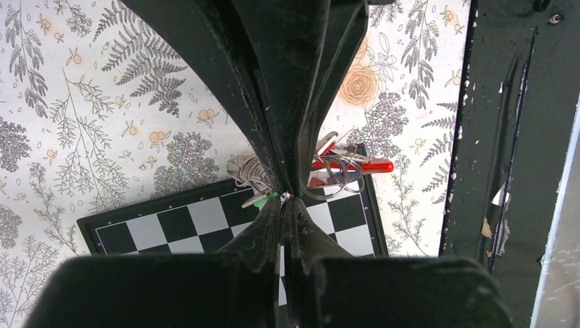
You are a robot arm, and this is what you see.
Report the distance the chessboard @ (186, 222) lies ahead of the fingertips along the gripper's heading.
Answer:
7.5 centimeters.
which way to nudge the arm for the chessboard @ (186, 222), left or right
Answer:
Left.
